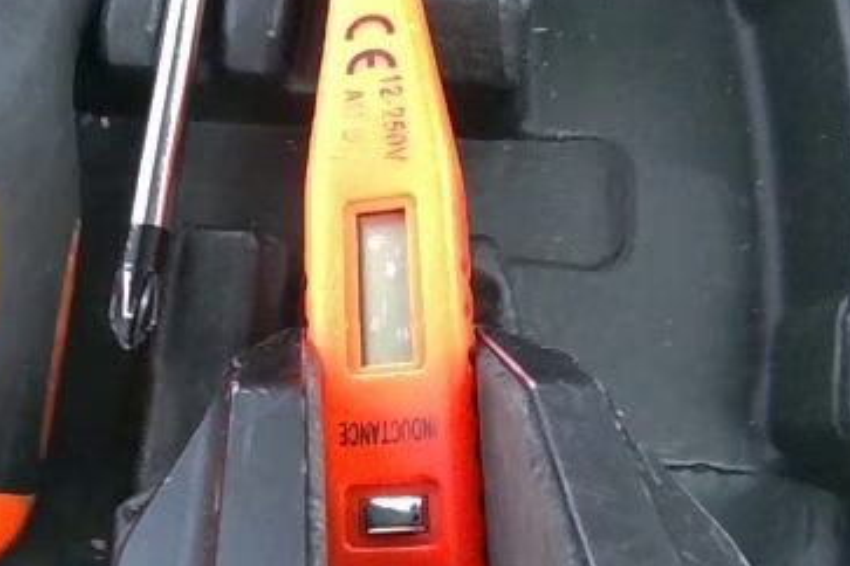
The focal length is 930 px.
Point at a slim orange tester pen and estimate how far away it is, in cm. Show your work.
Location: (380, 312)
Opposite edges: (308, 266), (470, 257)
Size in the image = √((470 − 308)² + (266 − 257)²) = 162 px
True size ≈ 1.7 cm
Distance = focal length × true size / size in the image = 930 × 1.7 / 162 = 9.8 cm
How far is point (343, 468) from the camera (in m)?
0.090
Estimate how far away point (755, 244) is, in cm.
12.3
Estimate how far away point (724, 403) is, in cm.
11.8
